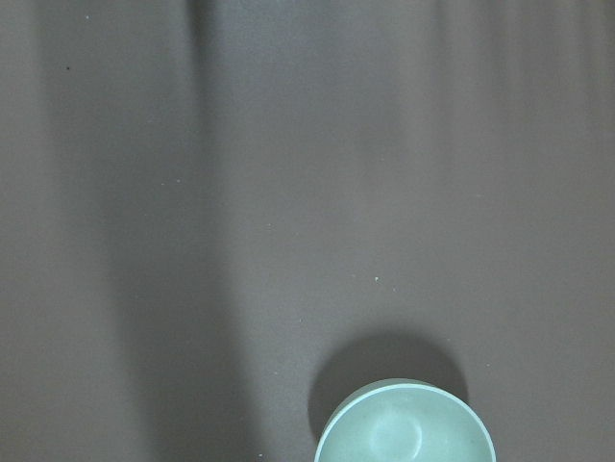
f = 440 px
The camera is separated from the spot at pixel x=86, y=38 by 35.6 cm.
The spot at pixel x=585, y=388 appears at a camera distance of 38.2 cm.
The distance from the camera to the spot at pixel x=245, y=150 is 36.4 cm.
